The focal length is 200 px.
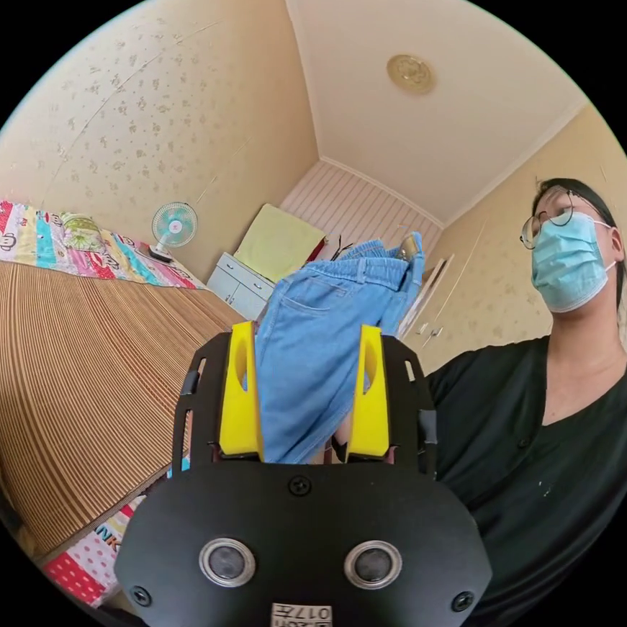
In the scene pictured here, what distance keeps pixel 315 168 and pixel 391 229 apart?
7.099 feet

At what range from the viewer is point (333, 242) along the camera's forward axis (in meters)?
3.887

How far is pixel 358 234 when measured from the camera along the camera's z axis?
3853 mm

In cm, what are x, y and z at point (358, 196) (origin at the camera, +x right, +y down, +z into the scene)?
(96.0, -250.4, 386.3)

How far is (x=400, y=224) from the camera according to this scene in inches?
149.01

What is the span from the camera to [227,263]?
342.1 cm

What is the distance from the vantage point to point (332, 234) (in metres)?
3.889

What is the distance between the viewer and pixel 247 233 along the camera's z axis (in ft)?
11.687

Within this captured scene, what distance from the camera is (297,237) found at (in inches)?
138.31

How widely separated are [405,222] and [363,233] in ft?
3.183

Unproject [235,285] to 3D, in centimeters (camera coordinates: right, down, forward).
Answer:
(-138.1, -50.9, 339.9)

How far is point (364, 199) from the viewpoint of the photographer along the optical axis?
3.855 meters

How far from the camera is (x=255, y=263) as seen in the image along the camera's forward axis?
3.546 m

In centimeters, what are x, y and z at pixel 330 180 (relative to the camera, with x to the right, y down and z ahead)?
(36.4, -291.2, 389.6)

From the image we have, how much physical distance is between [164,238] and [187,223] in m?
0.310
